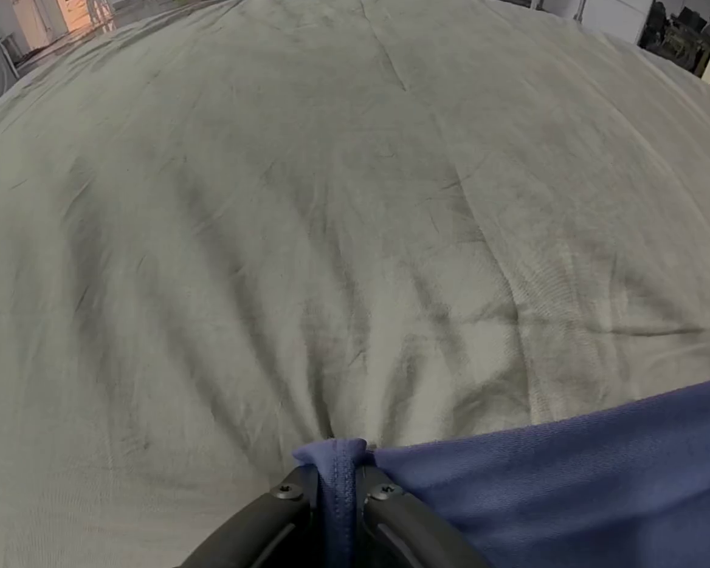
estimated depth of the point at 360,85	218 mm
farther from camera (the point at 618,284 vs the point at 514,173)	The point at 514,173
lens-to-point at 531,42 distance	338 mm
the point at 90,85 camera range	283 mm
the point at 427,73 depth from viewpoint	235 mm
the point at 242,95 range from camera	212 mm
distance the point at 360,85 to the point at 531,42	304 mm
